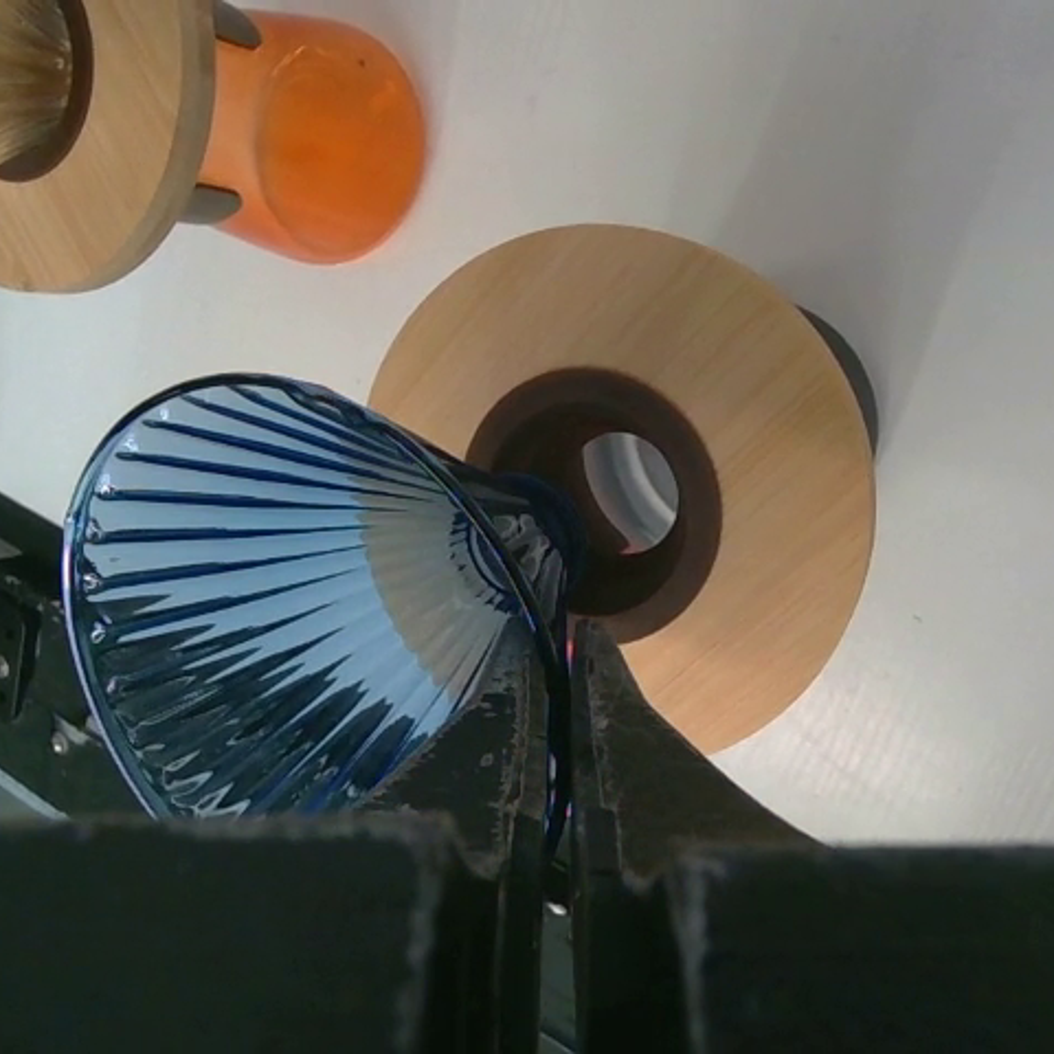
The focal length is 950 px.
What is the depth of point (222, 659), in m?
0.17
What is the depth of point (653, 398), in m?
0.20
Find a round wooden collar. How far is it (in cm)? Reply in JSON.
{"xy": [600, 330], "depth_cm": 19.8}
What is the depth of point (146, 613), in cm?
16.7
